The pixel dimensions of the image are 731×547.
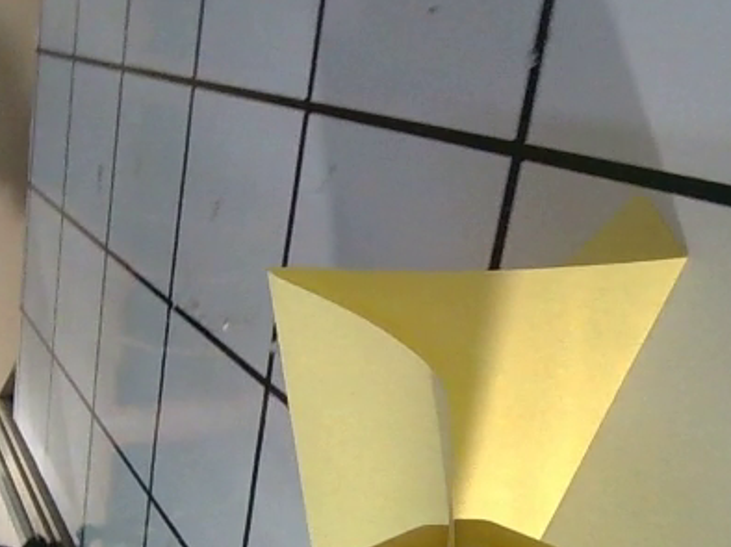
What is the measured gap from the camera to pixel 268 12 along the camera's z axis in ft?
0.89

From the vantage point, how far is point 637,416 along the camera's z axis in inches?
5.59

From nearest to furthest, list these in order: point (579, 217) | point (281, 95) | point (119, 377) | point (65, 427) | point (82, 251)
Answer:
point (579, 217) → point (281, 95) → point (119, 377) → point (82, 251) → point (65, 427)

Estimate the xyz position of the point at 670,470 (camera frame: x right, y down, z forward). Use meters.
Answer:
(0.059, 0.038, 0.135)

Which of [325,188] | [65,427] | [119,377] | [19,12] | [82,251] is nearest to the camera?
[325,188]

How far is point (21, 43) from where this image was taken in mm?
621

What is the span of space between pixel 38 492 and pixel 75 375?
14.3 centimetres

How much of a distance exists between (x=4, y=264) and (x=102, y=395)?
29.0 centimetres

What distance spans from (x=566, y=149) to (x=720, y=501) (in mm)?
78

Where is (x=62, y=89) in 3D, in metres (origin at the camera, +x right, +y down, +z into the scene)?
(-0.200, -0.122, 0.509)

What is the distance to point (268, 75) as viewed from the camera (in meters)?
0.27

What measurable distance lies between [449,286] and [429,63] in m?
0.09

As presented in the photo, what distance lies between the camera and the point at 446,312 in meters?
0.12

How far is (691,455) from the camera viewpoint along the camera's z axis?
0.13 m

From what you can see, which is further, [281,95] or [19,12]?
[19,12]

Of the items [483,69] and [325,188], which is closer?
[483,69]

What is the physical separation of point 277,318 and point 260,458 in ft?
0.47

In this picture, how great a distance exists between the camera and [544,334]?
0.419 feet

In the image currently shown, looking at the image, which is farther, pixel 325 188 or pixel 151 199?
pixel 151 199

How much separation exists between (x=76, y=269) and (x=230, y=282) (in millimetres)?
224

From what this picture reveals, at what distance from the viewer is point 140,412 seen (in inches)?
15.04

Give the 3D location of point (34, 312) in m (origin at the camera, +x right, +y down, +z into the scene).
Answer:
(-0.248, 0.030, 0.573)

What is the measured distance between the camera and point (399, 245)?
0.21 m
